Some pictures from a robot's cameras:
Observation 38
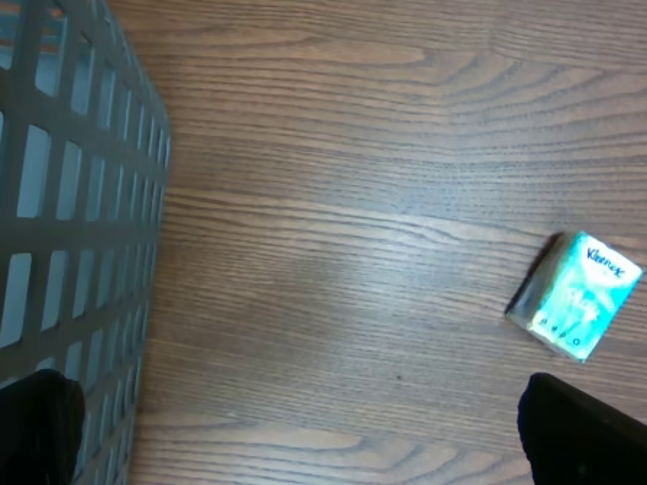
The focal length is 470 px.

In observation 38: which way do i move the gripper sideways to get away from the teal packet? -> Left.
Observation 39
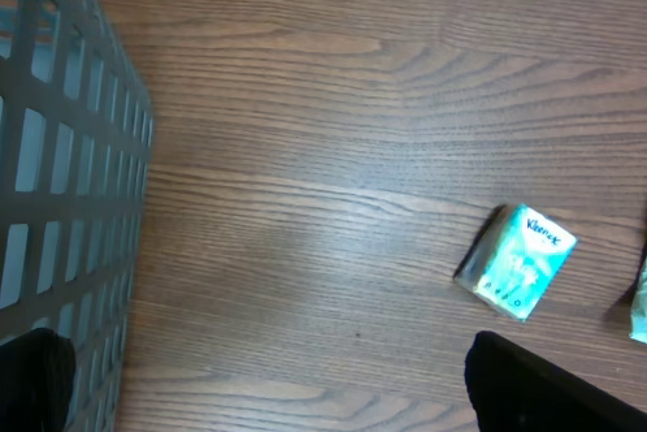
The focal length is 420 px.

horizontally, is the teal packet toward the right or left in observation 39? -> Right.
